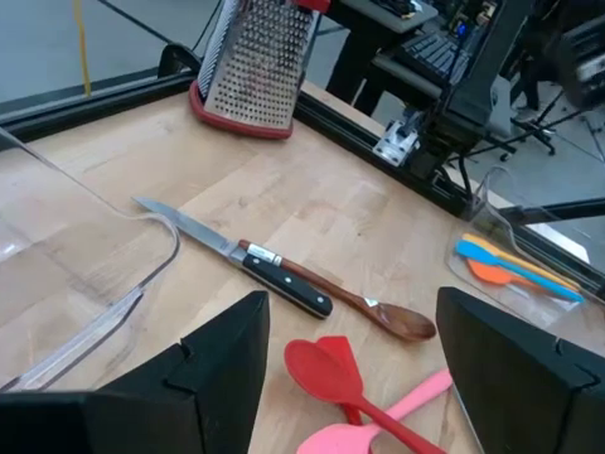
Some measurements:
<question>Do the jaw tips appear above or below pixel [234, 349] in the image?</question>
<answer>above</answer>
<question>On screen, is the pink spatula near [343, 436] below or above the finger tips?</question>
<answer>below</answer>
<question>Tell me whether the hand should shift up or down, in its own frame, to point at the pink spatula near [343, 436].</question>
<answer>down</answer>
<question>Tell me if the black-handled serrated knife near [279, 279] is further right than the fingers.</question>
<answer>no</answer>
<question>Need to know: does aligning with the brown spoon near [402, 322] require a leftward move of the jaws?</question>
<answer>no</answer>
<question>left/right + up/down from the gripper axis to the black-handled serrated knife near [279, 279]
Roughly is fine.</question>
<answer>2 inches to the left, then 5 inches down</answer>
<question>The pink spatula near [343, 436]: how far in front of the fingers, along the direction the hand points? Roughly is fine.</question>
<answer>about 5 inches</answer>
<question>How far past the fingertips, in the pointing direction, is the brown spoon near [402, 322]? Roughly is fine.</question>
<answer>about 11 inches</answer>
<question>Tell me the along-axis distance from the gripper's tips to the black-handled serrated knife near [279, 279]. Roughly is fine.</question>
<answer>about 10 inches</answer>
